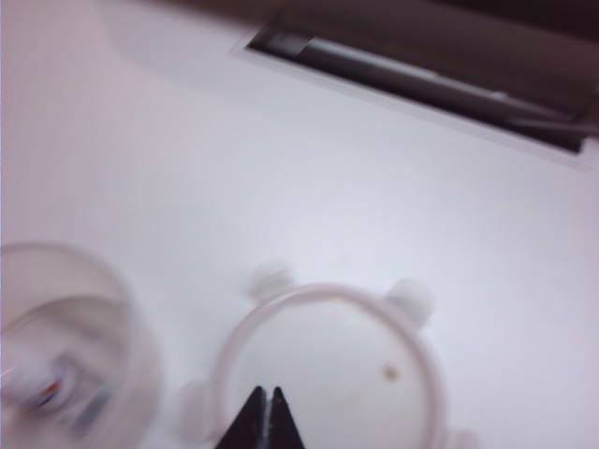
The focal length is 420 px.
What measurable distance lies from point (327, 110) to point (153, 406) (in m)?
0.311

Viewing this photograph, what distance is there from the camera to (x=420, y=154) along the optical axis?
0.405 meters

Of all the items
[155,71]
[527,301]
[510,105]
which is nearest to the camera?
[527,301]

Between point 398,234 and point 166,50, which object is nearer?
point 398,234

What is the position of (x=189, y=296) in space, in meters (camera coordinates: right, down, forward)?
(-0.090, 0.058, 0.333)

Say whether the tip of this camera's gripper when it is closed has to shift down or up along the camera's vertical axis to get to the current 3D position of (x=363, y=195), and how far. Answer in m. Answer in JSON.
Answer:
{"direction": "up", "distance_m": 0.062}

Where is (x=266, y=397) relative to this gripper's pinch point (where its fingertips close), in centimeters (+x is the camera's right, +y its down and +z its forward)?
(-1.7, 7.9, 19.1)

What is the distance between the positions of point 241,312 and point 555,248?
0.257 m

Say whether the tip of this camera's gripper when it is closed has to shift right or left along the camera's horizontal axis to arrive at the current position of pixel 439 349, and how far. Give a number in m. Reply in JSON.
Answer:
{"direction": "right", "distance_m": 0.105}

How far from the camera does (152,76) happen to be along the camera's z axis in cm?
48.1

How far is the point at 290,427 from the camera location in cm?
8.3

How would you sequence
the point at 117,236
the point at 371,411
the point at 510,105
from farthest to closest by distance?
the point at 510,105
the point at 117,236
the point at 371,411

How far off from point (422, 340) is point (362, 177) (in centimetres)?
15.6

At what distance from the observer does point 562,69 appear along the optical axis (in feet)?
1.424

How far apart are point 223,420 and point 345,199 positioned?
0.659 ft

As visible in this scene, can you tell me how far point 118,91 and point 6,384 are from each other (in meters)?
0.333

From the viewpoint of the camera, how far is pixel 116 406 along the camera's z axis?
290mm

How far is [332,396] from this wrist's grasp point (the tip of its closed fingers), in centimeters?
21.1

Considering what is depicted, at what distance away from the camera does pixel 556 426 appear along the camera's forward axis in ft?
0.906

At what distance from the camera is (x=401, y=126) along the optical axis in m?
0.425

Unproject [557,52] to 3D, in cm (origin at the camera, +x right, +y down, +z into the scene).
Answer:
(25.2, -17.0, 42.6)

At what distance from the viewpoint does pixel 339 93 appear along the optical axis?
17.94 inches

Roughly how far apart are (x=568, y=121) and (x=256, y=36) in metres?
0.354

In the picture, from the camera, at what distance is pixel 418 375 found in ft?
0.968

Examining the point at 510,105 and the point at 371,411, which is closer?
the point at 371,411

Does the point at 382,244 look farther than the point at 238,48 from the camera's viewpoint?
No

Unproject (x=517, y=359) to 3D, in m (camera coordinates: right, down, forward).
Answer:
(0.149, 0.096, 0.300)
